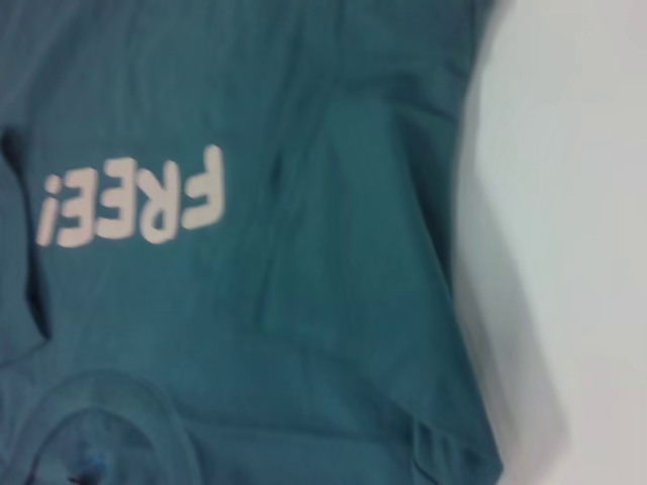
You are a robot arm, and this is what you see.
Question: Looking at this photo, is the point at (x=561, y=193) or the point at (x=305, y=366) farther from where the picture was taken?
[a] the point at (x=305, y=366) [b] the point at (x=561, y=193)
Answer: a

Question: At what distance from the camera does the point at (x=184, y=255) appear?
[a] 36.9 centimeters [b] 55.7 centimeters [c] 24.4 centimeters
Answer: a

Question: depth of the point at (x=531, y=177)
[a] 27.2 centimeters [b] 57.4 centimeters
Answer: a

Question: Please report the distance between the lens and the point at (x=304, y=106).
[a] 17.7 centimeters [b] 33.9 centimeters
Answer: b

Question: Where along the depth axis is the point at (x=274, y=401), counting from the camera?
[a] 31.6 centimeters [b] 14.9 centimeters [c] 66.8 centimeters
Answer: a

Question: Is the point at (x=220, y=68) more distant from the camera than 70 centimeters?
[a] Yes [b] No
Answer: b

Question: How far is it from the point at (x=531, y=177) over to the point at (x=304, y=106)?
[a] 13.1 centimeters [b] 8.6 centimeters
Answer: a

